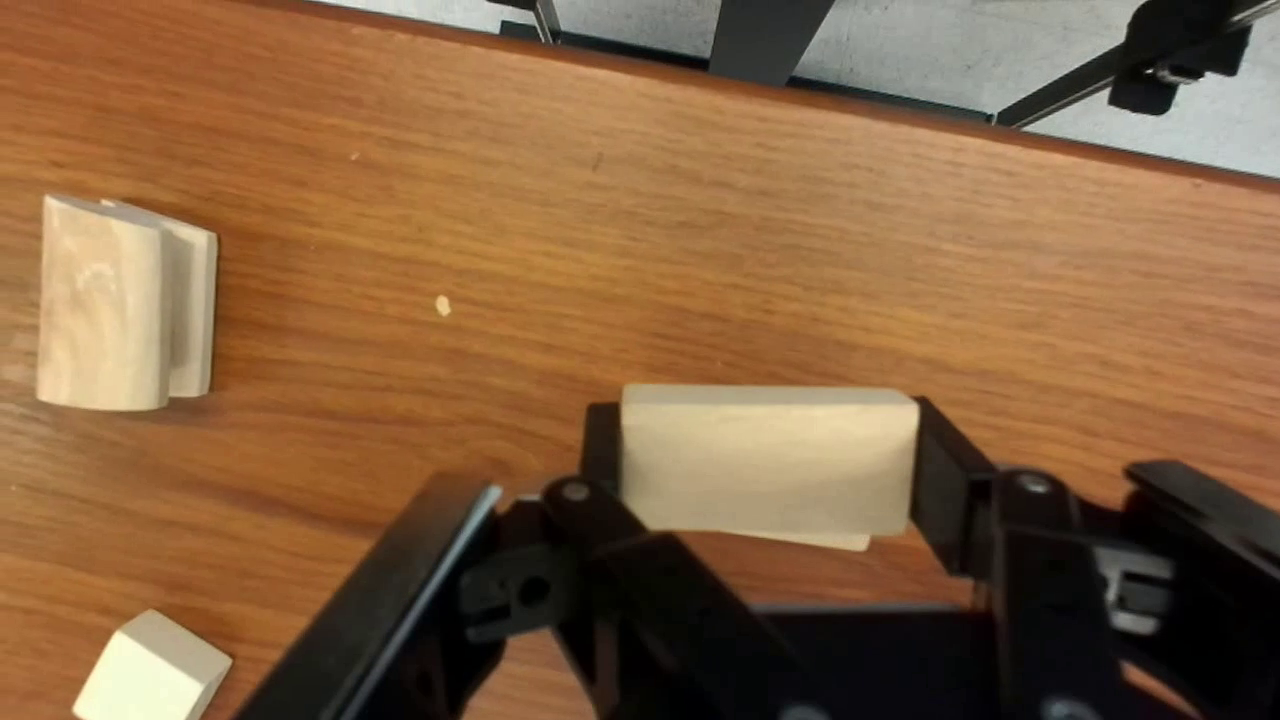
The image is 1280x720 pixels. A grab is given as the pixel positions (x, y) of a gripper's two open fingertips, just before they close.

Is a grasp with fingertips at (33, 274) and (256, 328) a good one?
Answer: Yes

